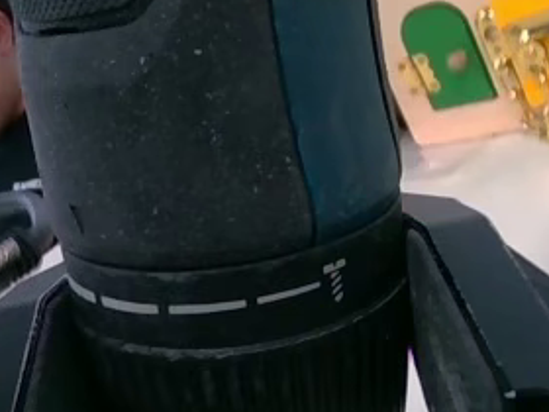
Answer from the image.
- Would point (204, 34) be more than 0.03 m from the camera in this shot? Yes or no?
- Yes.
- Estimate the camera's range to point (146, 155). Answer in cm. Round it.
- Approximately 7 cm.
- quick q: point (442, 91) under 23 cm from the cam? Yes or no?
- No.
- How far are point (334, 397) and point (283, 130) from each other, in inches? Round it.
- Approximately 1 in.
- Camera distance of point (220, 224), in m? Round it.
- Approximately 0.07 m.
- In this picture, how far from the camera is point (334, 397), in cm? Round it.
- Approximately 8 cm.
